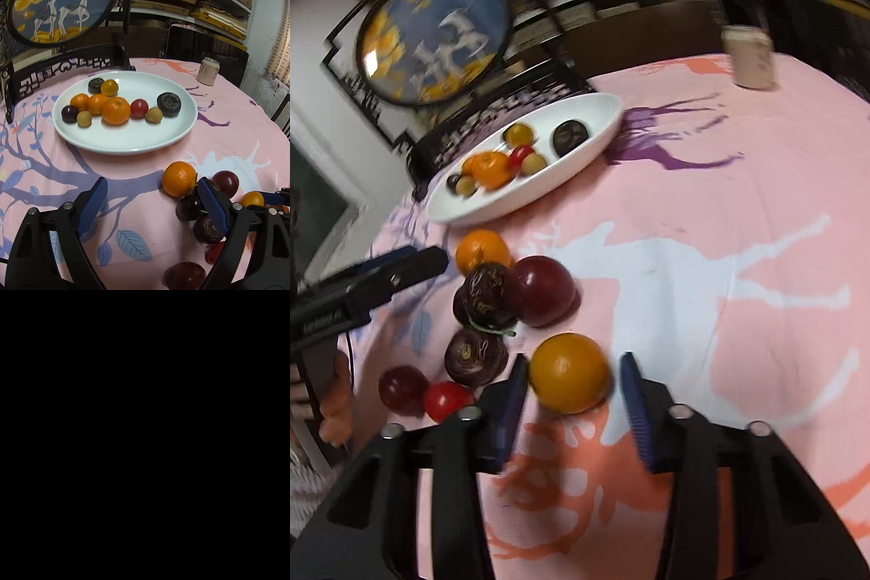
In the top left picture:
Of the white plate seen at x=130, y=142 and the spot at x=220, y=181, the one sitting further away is the white plate seen at x=130, y=142.
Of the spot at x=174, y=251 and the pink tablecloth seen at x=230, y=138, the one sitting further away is the pink tablecloth seen at x=230, y=138.
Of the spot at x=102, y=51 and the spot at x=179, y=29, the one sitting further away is the spot at x=179, y=29.
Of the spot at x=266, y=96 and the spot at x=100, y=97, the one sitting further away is the spot at x=266, y=96.
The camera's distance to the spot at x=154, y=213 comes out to 0.138 metres.
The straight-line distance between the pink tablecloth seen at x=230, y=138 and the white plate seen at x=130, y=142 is 0.193 metres.
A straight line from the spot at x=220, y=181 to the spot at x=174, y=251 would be 0.095 metres long.
